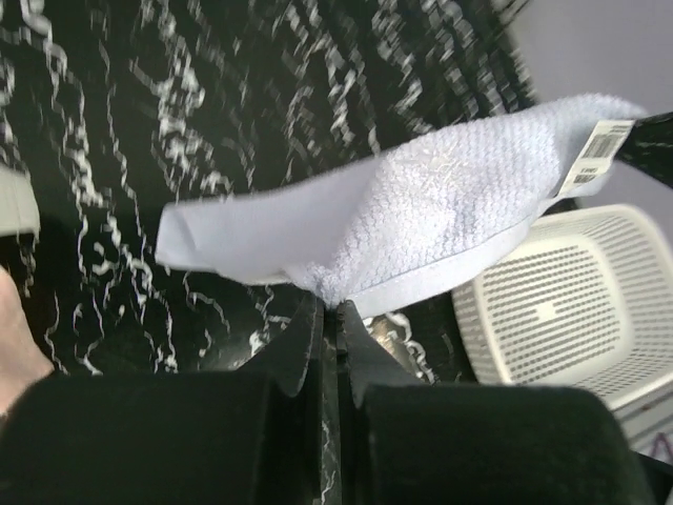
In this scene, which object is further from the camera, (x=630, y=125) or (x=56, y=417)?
(x=630, y=125)

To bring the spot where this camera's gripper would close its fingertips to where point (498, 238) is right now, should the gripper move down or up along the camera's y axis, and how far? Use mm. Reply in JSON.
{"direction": "up", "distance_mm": 27}

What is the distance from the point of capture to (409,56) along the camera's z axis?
2.088ft

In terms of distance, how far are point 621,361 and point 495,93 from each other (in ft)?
1.52

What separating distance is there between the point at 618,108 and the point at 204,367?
1.315 feet

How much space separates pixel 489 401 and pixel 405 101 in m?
0.63

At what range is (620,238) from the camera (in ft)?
2.03

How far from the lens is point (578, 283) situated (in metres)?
0.62

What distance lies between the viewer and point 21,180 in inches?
13.82

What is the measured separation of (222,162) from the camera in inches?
19.16

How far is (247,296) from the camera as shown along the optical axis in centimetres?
45.5

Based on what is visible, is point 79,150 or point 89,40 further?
point 89,40

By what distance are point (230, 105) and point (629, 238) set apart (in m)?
0.60

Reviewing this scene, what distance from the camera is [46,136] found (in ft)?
1.40

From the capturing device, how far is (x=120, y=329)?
40.5cm

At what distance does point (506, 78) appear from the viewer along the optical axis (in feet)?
2.30

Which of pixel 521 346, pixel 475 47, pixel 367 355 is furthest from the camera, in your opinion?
pixel 475 47

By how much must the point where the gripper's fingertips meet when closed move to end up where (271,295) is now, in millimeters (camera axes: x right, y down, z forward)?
(-73, 24, 315)

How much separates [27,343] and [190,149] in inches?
10.04

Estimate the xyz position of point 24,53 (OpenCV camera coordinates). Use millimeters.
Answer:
(-341, -221, 442)

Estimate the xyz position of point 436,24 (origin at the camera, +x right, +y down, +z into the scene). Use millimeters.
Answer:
(164, -385, 676)

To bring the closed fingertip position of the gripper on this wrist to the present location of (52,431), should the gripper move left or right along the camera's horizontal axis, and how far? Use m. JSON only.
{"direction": "left", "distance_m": 0.020}

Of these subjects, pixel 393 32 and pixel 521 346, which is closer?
pixel 521 346

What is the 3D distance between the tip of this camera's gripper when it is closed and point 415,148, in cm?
7.7

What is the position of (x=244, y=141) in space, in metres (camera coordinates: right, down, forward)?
(-0.115, -0.141, 0.503)

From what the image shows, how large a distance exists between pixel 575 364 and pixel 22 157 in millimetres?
728

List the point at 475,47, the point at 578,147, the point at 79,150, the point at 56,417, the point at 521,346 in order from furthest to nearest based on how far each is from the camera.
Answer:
the point at 475,47
the point at 521,346
the point at 79,150
the point at 578,147
the point at 56,417
